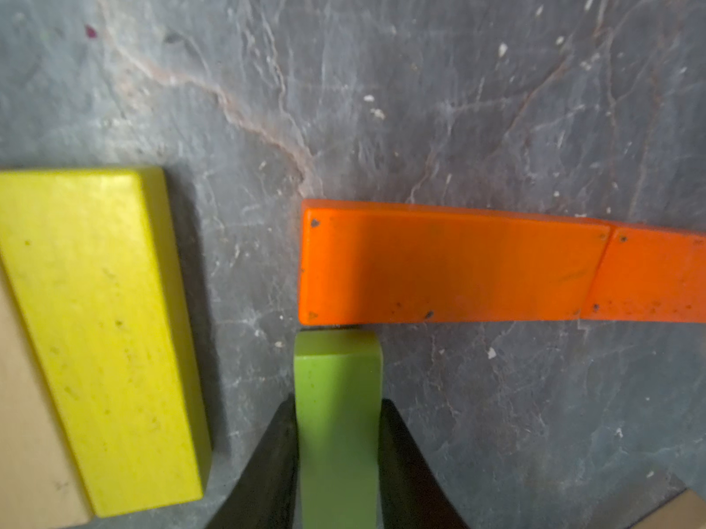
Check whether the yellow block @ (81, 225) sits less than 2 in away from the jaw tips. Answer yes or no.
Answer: no
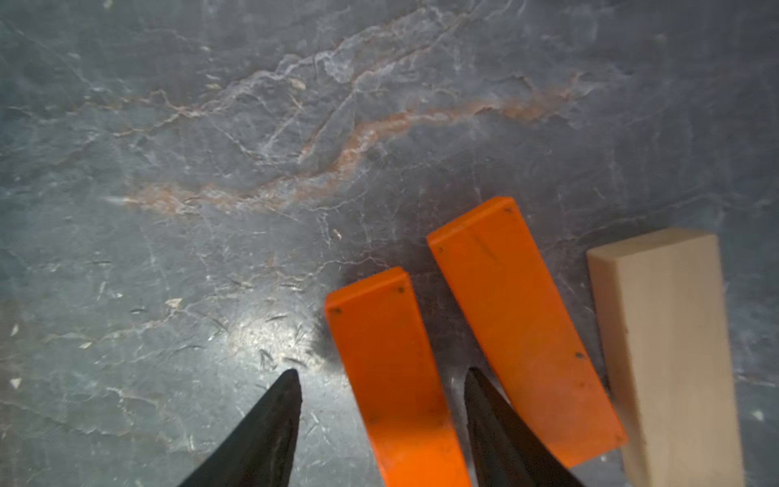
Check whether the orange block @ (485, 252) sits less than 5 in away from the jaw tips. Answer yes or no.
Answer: yes
